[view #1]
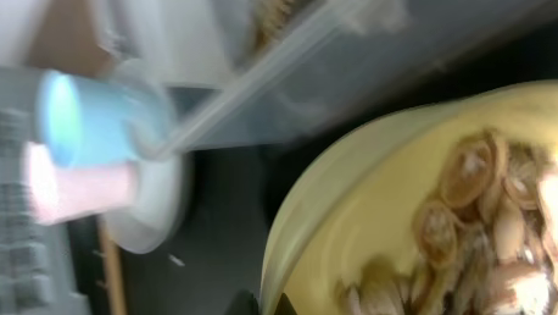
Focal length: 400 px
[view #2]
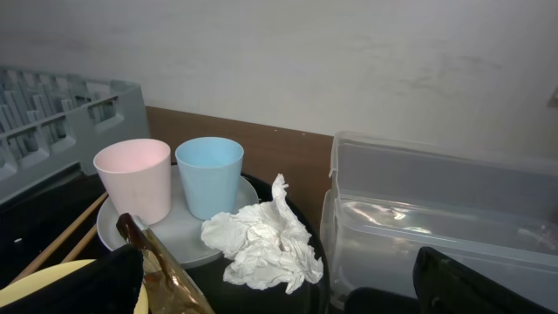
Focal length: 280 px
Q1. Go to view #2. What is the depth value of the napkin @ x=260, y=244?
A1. 28.9 centimetres.

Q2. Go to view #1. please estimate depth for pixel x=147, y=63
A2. 21.0 centimetres.

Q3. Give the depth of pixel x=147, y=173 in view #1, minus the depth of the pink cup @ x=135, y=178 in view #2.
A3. 9.6 centimetres.

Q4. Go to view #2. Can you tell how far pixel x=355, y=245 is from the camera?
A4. 23.5 centimetres.

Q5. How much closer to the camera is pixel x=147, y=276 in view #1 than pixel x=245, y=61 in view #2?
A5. 20.1 centimetres.

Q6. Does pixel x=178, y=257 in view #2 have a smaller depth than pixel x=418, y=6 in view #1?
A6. No.

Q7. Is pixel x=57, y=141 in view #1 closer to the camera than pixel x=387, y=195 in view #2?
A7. Yes.

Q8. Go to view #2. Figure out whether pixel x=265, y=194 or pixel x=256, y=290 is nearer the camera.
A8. Pixel x=256, y=290.

